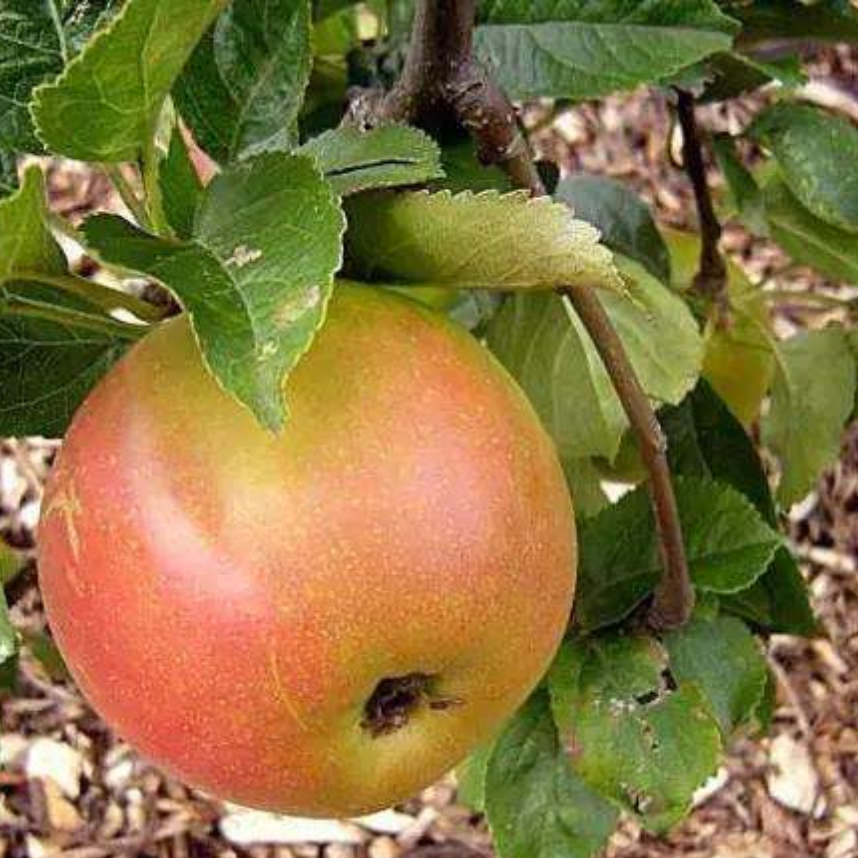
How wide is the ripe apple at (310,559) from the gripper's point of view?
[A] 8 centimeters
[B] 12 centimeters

[A] 8 centimeters

